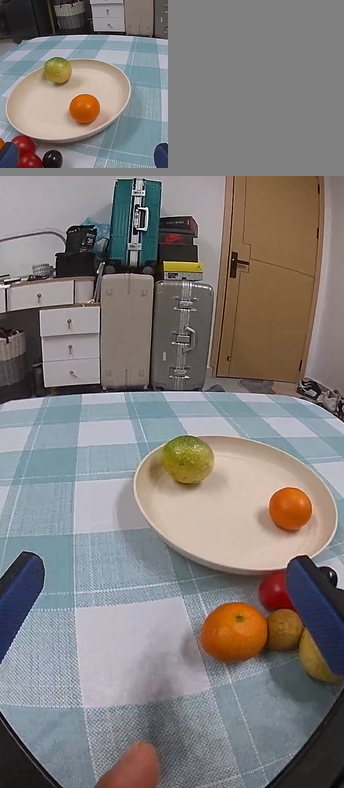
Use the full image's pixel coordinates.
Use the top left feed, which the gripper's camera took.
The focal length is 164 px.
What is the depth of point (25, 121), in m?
0.237
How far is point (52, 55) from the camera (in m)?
0.433
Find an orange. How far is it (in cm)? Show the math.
Position in the image: (84, 108)
Edge pixels: (72, 117), (97, 99)
Span in pixels = √((97 - 72)² + (117 - 99)²) = 31 px
Actual span ≈ 4.2 cm
Depth = focal length · actual span / span in pixels = 164 · 4.2 / 31 = 22.2 cm
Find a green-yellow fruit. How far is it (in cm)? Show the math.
Position in the image: (58, 70)
Edge pixels: (43, 72), (71, 70)
Span in pixels = √((71 - 43)² + (72 - 70)²) = 28 px
Actual span ≈ 5.1 cm
Depth = focal length · actual span / span in pixels = 164 · 5.1 / 28 = 29.9 cm
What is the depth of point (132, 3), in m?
1.406
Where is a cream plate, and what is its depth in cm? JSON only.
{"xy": [36, 112], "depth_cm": 25.5}
